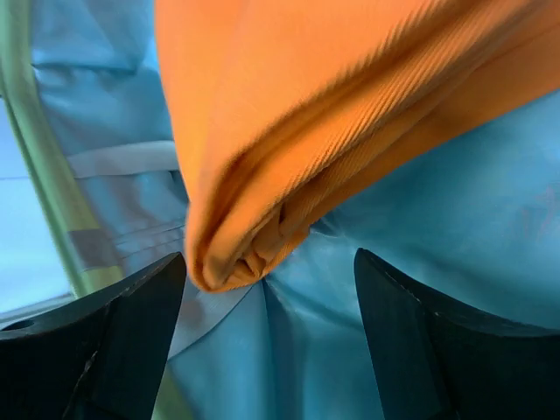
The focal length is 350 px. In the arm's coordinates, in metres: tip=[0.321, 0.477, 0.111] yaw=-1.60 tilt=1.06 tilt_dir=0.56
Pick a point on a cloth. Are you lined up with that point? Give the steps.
Cloth: at (262, 236)
Spot straight below the gripper: (339, 243)
Gap right in the image ≈ 0.001 m
Gap up in the image ≈ 0.009 m
Image right, in the arm's axes = (cos(yaw), sin(yaw)) = (cos(-1.60), sin(-1.60)) = (-0.029, -1.000)
Image up, in the arm's axes = (-sin(yaw), cos(yaw)) = (1.000, -0.029)
Move = gap right × image right + gap up × image up = 0.001 × (-0.029, -1.000) + 0.009 × (1.000, -0.029) = (0.009, -0.001) m
New position = tip + move = (0.321, 0.477) + (0.009, -0.001) = (0.330, 0.476) m
Distance to move = √(0.009² + (-0.001)²) = 0.009 m
Lined up (within 0.02 m)? 0.009 < 0.02, so yes
